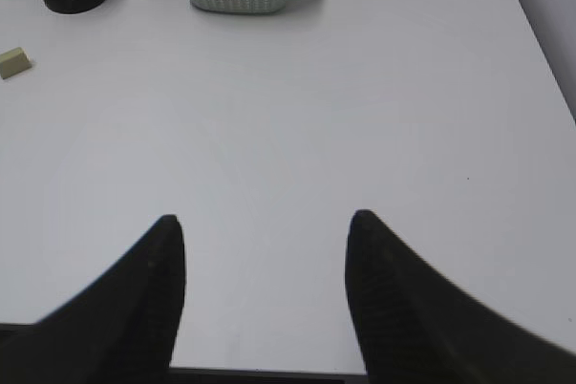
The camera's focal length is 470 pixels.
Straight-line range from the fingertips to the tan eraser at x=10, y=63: 44.7 cm.
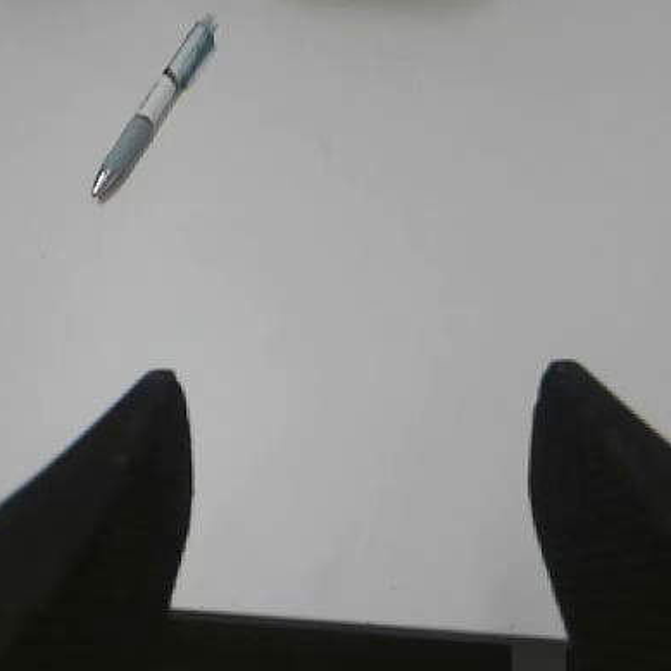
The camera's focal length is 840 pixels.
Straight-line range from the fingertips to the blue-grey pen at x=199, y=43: 40.6 cm.
